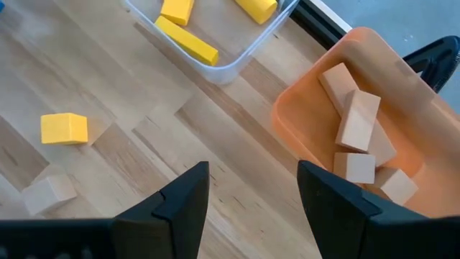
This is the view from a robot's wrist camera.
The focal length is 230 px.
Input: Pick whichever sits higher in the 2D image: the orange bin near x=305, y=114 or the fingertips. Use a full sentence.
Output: In the 2D image, the orange bin near x=305, y=114 appears higher than the fingertips.
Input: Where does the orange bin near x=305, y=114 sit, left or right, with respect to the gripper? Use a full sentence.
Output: The lateral correction needed for the orange bin near x=305, y=114 is to the right.
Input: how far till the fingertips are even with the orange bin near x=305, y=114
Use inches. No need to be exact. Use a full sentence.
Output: The gripper's remaining advance to be level with the orange bin near x=305, y=114 is 7 inches.
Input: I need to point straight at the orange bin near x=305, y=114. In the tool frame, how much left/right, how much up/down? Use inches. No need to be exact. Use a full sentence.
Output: The sideways and vertical offset from the gripper's axis to the orange bin near x=305, y=114 is 3 inches right and 1 inch down.
